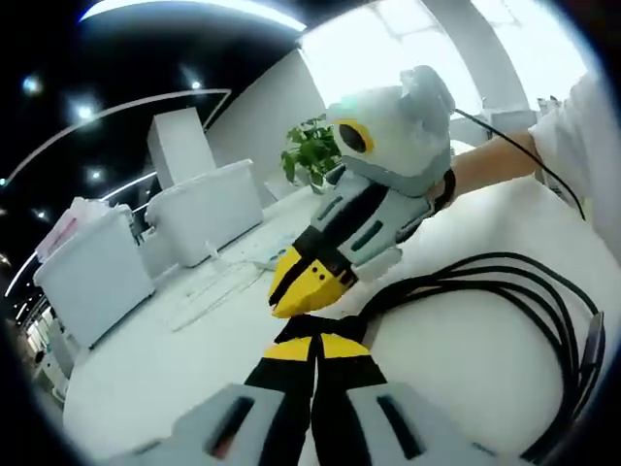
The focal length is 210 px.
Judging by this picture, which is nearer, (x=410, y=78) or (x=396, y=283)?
(x=410, y=78)

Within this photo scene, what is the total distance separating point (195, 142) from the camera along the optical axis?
2.426 m

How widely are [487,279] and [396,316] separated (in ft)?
0.276

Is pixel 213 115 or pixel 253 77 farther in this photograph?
pixel 213 115

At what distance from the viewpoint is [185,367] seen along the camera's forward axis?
14.9 cm

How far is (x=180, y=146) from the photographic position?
2.239 meters

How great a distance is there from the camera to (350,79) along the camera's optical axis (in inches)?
74.52

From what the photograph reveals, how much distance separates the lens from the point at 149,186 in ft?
12.326

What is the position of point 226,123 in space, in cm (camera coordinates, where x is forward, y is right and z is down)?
(327.4, -177.2, -219.8)

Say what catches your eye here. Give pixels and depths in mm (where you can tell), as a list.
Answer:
- keyboard (209, 291): 317 mm
- potted plant (306, 156): 768 mm
- white desk (146, 389)
- black Velcro strap (309, 326)
- black data cable (513, 291)

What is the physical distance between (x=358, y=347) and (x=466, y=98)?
2.530 metres

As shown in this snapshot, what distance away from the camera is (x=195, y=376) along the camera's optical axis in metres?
0.136

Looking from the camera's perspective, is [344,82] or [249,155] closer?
[344,82]

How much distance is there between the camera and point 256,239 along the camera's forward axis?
0.533m

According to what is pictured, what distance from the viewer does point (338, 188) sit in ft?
0.553

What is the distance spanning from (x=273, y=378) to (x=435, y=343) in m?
0.100

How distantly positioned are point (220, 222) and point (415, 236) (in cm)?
57.9

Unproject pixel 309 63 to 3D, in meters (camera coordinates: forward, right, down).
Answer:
(2.005, -0.111, -2.304)
